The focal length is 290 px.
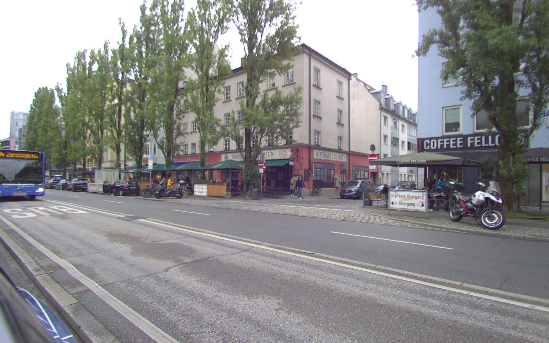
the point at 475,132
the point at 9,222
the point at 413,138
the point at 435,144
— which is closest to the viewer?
the point at 9,222

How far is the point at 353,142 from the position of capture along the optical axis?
4282cm

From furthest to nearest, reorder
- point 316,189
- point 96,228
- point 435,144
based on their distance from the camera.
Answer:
point 316,189, point 435,144, point 96,228

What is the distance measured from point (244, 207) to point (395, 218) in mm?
7818

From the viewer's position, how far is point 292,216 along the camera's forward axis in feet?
39.5

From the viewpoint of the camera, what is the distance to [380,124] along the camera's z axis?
40812 mm

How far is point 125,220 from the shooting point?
9.17m

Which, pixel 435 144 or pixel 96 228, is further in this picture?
pixel 435 144

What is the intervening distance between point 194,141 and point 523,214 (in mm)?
34228

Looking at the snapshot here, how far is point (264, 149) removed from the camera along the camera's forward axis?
24251 millimetres

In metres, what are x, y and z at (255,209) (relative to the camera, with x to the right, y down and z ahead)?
(-0.75, 1.96, 14.64)

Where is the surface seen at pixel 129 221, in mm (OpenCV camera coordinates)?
(-4468, 1591, 9081)

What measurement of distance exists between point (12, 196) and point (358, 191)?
24.9 m

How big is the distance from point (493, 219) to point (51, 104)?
3243 inches

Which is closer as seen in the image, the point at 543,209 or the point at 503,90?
the point at 503,90

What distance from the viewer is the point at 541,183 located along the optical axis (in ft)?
51.6

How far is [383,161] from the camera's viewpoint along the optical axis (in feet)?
50.1

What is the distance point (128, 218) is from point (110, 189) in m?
20.4

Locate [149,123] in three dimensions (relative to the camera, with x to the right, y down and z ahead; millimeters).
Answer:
(-12921, -4864, 30630)

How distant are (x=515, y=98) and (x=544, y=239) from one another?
6253mm

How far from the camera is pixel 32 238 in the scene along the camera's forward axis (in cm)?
647

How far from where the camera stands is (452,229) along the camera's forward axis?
8.86m

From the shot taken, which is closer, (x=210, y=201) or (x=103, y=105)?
(x=210, y=201)
